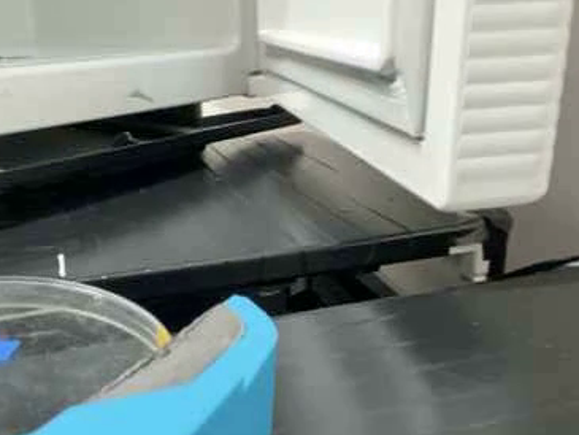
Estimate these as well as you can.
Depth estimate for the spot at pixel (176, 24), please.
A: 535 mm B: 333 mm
A
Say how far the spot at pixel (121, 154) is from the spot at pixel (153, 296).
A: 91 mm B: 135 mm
B
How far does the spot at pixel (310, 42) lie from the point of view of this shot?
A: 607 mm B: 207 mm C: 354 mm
C
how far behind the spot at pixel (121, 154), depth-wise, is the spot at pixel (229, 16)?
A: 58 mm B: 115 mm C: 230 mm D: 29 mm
B
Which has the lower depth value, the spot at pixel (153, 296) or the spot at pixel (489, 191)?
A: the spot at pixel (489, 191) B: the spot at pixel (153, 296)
A
